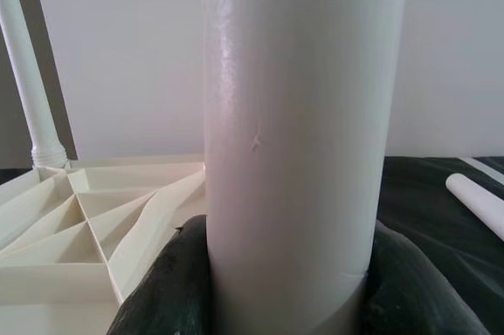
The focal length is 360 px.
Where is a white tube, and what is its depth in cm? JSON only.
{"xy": [300, 63], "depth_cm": 5.6}
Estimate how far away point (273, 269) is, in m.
0.063
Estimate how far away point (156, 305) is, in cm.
6.0
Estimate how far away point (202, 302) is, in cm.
6.6
